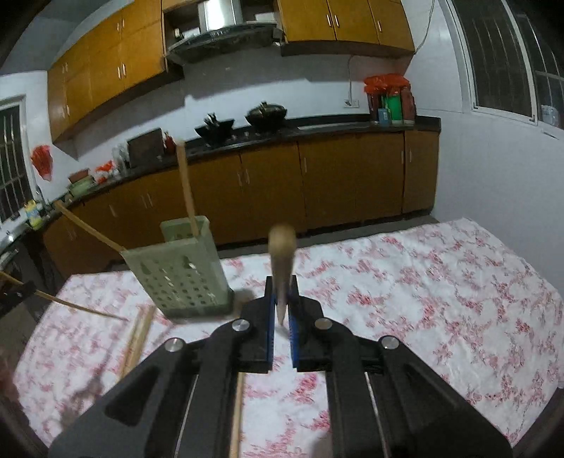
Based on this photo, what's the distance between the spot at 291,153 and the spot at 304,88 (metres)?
0.81 m.
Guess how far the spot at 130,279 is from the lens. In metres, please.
0.42 m.
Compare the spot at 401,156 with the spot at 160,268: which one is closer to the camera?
The spot at 160,268.
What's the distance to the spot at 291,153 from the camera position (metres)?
1.34 m.
